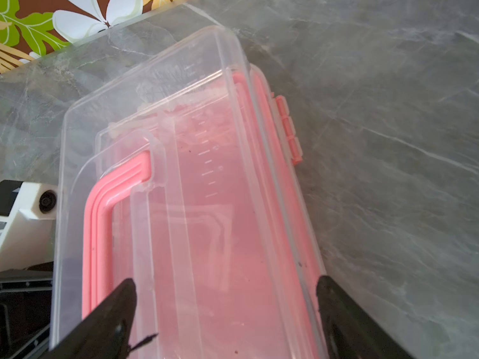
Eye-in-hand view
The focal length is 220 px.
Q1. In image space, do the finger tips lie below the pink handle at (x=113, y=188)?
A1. Yes.

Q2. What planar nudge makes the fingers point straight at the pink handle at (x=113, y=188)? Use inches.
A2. Left by 2.6in; up by 0.8in.

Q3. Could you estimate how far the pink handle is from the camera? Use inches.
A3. About 5.1in.

